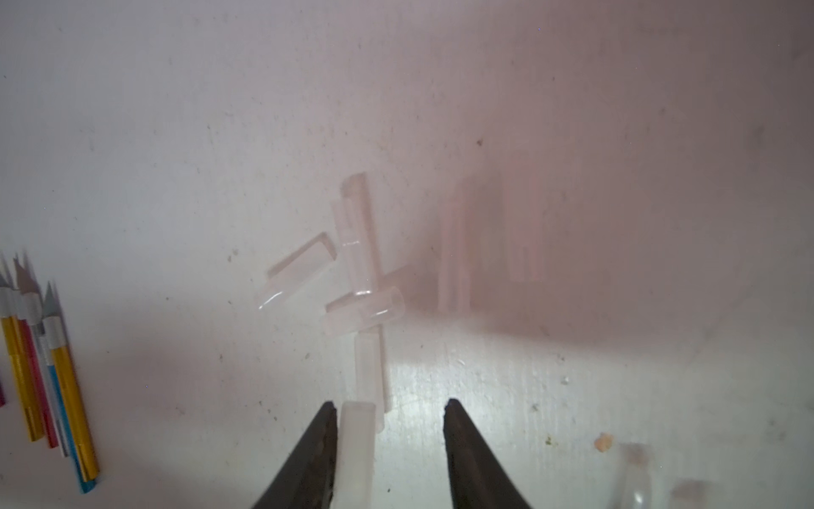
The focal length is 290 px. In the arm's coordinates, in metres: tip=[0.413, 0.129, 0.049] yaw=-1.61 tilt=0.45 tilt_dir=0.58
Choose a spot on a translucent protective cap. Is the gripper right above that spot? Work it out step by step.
Translucent protective cap: at (380, 308)
Going straight down, the gripper lands at: (417, 362)
Offset right in the image ≈ -0.018 m
Offset up in the image ≈ 0.023 m
Image right, in the arm's axes = (cos(yaw), sin(yaw)) = (cos(-1.61), sin(-1.61)) = (-0.039, -0.999)
Image up, in the arm's axes = (-sin(yaw), cos(yaw)) = (0.999, -0.039)
Move = offset right × image right + offset up × image up = -0.018 × (-0.039, -0.999) + 0.023 × (0.999, -0.039) = (0.024, 0.017) m
New position = tip + move = (0.413, 0.129) + (0.024, 0.017) = (0.437, 0.146) m
Length of the move = √(0.024² + 0.017²) = 0.029 m
Lined up (within 0.02 m)? 0.029 ≥ 0.02, so no
